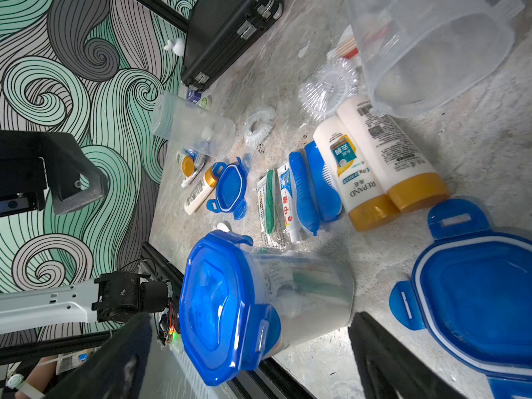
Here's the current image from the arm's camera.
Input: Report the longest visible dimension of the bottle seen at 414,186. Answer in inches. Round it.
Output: 5
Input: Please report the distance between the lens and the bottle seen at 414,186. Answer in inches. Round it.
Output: 7
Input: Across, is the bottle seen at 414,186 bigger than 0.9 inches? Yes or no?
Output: yes
